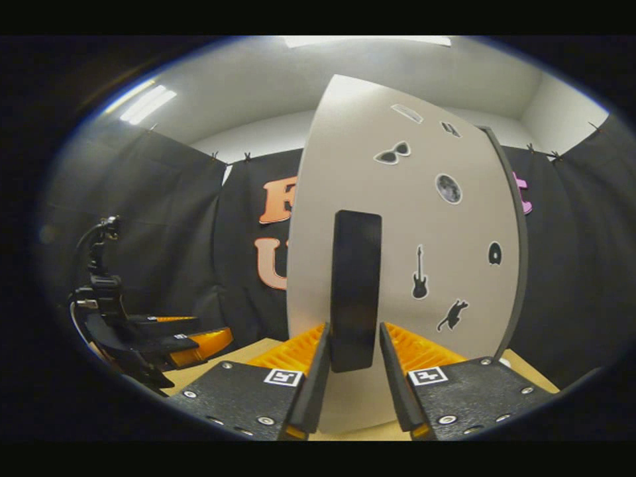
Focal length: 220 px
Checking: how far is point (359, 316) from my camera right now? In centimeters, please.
~12.7 centimetres
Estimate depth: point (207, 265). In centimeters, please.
~60.7 centimetres
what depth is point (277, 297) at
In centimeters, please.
~64.4 centimetres
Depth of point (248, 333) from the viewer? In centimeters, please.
~60.7 centimetres
